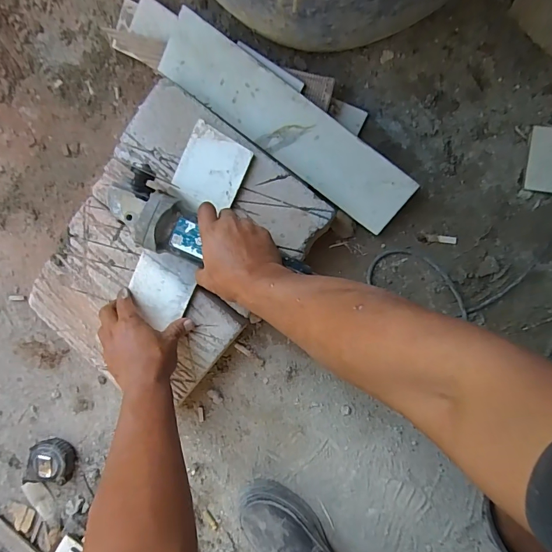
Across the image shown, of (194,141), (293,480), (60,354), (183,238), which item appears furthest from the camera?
(60,354)

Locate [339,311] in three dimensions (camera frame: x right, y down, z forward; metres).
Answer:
(0.051, 0.029, 0.316)

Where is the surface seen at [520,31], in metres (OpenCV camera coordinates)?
(0.331, -0.330, 0.553)

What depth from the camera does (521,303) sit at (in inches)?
22.37

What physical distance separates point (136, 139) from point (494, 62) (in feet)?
1.669

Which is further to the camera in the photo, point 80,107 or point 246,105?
point 80,107

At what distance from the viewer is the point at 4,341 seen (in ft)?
2.207

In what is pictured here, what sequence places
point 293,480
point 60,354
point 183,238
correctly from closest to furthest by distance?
1. point 183,238
2. point 293,480
3. point 60,354

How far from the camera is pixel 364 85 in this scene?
22.81 inches

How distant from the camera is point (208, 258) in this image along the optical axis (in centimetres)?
45.9

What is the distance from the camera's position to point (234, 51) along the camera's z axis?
0.546 metres

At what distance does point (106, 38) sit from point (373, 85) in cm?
41.2

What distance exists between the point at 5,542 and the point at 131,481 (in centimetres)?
58.8

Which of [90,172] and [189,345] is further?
[90,172]

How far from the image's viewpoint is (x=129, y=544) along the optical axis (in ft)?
0.936

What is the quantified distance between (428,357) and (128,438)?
0.291 meters

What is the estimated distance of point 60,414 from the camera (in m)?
0.666

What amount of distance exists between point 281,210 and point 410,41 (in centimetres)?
29.2

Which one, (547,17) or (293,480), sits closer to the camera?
(547,17)

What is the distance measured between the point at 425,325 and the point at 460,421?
0.064 m

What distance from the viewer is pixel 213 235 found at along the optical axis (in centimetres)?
45.6

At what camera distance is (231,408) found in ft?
2.085

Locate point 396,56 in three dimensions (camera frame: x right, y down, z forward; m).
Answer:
(0.167, -0.304, 0.563)
